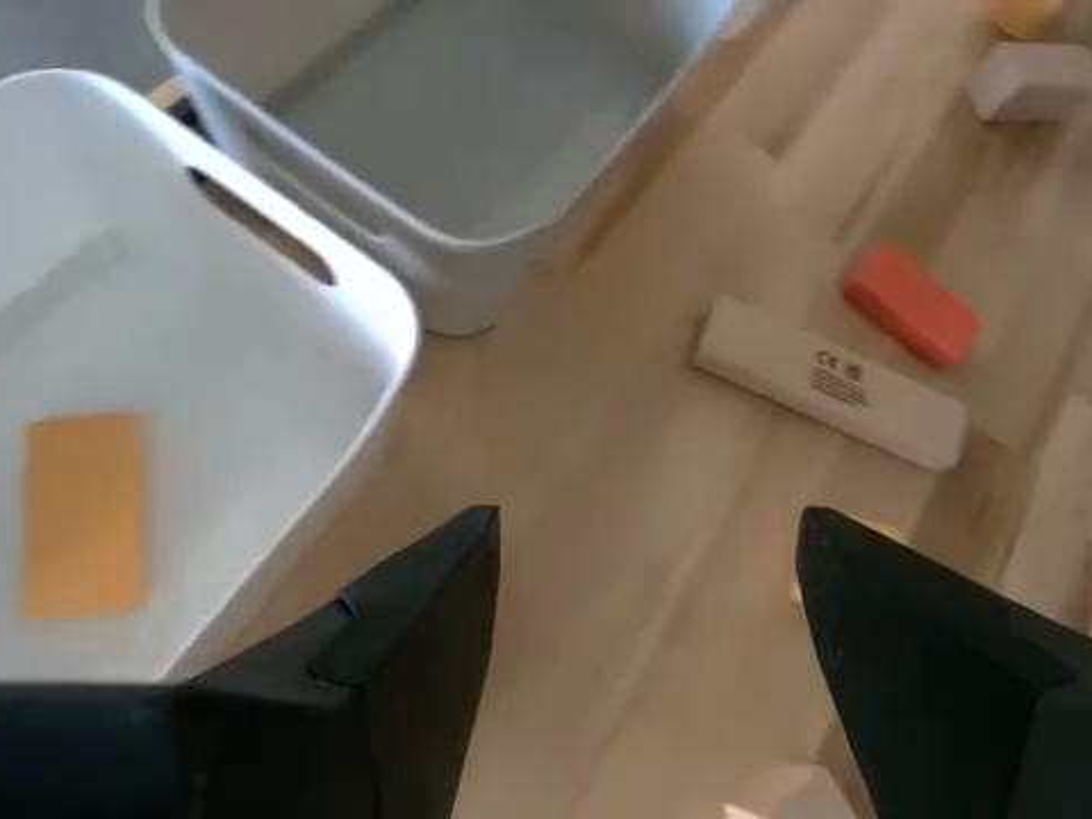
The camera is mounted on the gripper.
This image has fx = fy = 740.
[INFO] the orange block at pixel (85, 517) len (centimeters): 6.3
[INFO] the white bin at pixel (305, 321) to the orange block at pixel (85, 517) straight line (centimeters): 9.3
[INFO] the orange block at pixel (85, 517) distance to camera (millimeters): 221
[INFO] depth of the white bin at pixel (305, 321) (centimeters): 26.4
